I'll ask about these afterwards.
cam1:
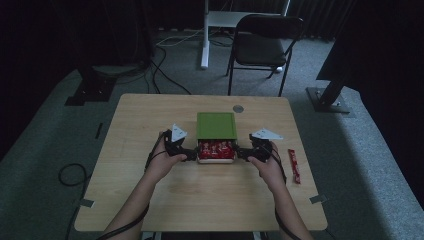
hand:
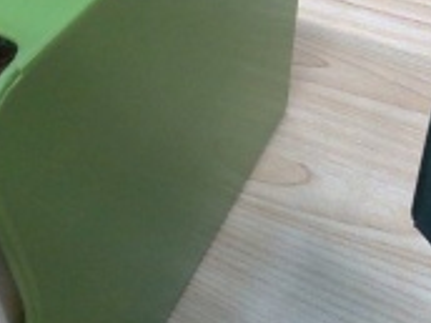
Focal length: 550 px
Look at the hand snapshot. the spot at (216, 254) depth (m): 0.20
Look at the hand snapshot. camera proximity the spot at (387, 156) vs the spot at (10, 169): spot at (10, 169)
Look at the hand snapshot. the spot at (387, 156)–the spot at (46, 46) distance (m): 0.18
